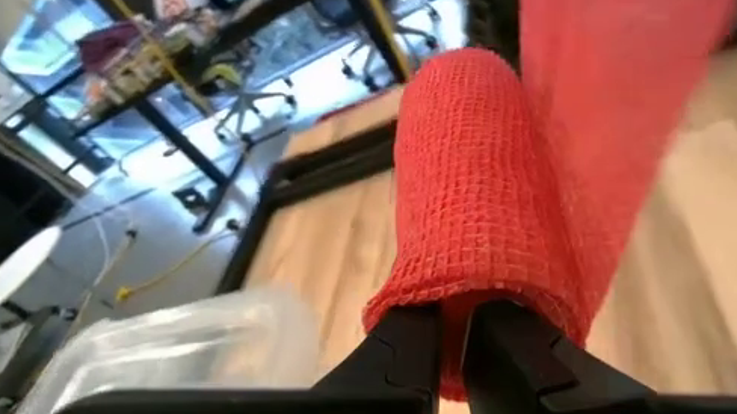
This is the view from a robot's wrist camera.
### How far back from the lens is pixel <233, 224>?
~2.56 metres

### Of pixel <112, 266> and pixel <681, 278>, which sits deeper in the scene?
pixel <112, 266>

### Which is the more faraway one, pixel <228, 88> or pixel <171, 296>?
pixel <228, 88>

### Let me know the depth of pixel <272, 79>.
~3.50 metres

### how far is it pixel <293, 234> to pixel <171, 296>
~2.05 metres

